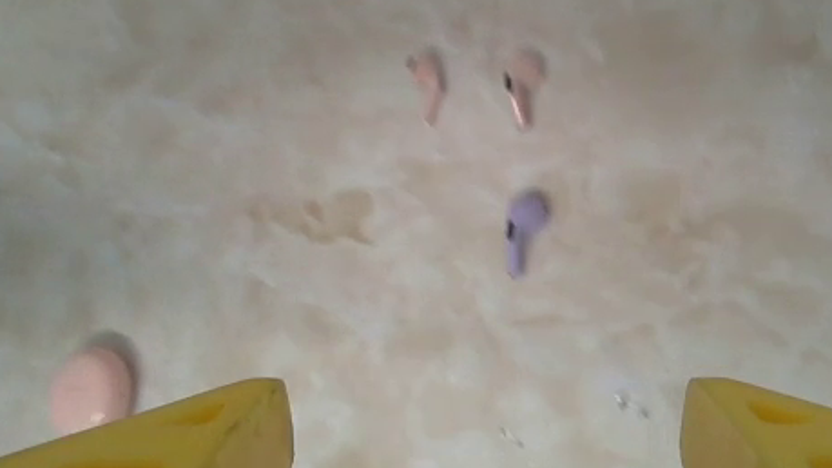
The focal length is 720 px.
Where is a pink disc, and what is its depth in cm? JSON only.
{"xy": [91, 387], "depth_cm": 36.0}
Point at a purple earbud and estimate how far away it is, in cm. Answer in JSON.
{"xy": [522, 229], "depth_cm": 30.2}
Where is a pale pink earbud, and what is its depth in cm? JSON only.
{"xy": [428, 86], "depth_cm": 34.0}
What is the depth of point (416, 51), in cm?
35.4
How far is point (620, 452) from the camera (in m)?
0.268
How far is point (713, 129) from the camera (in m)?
0.286
